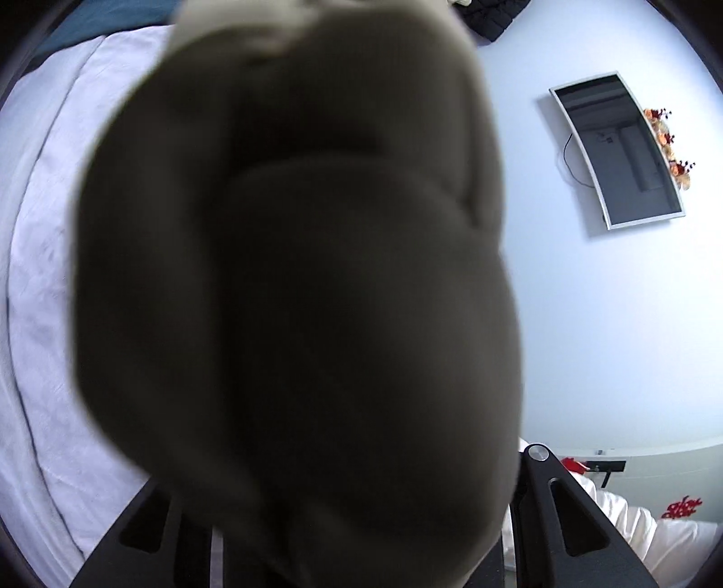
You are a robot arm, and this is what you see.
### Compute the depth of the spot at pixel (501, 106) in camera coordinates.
1108mm

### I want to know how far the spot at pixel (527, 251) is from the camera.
1220mm

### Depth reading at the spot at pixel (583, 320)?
1051mm

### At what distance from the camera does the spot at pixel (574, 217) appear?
996mm

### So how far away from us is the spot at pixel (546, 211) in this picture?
1095mm

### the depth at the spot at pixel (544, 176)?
1059mm

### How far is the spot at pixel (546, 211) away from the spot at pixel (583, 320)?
566mm

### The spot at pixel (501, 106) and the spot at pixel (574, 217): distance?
742mm

